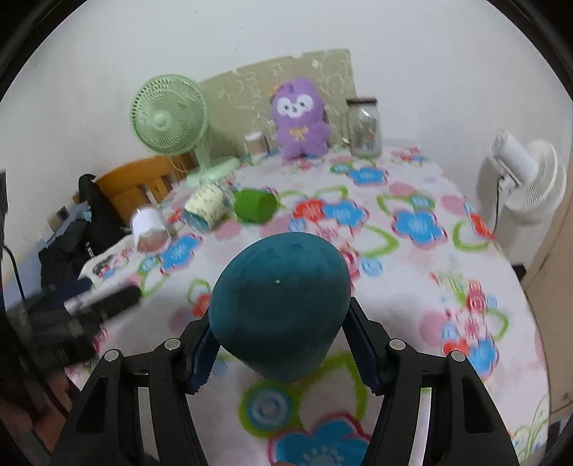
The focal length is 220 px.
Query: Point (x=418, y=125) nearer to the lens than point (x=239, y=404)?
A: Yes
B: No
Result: B
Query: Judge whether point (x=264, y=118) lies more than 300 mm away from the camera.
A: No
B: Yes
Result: B
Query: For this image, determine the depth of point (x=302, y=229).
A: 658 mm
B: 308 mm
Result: B
